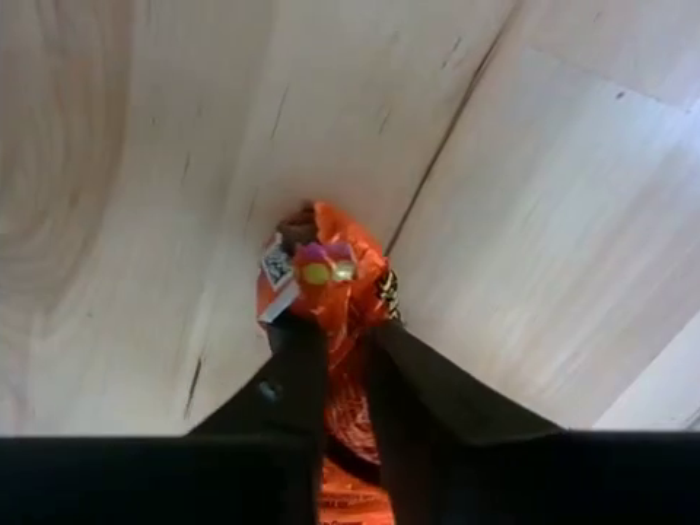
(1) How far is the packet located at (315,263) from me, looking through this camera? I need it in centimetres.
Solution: 9.0
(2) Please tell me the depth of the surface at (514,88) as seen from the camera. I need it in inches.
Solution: 3.8
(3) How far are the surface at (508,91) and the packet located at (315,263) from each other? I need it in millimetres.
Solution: 52
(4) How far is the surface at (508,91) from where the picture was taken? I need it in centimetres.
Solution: 9.7
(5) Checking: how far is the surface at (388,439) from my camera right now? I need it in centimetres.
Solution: 8.6
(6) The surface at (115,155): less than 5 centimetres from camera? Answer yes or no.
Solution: No
